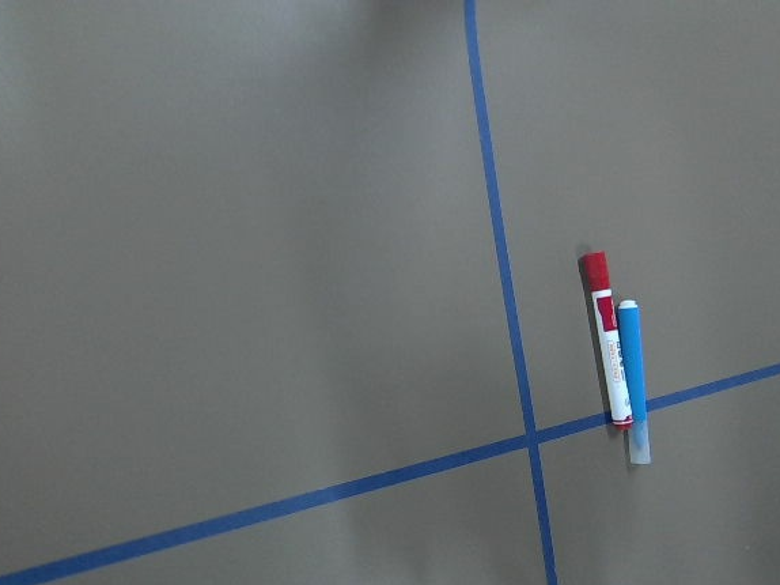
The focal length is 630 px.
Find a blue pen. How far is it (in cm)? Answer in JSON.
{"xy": [629, 312], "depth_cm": 51.4}
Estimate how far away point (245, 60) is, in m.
0.400
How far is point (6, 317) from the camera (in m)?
0.341
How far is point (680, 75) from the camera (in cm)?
56.5
